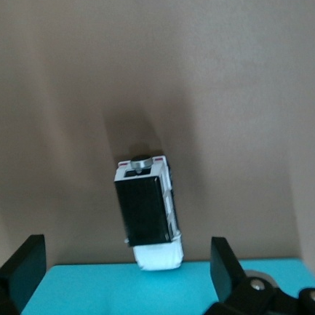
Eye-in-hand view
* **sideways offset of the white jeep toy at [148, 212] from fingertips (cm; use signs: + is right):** 1.1
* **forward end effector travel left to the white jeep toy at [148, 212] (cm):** 9.8
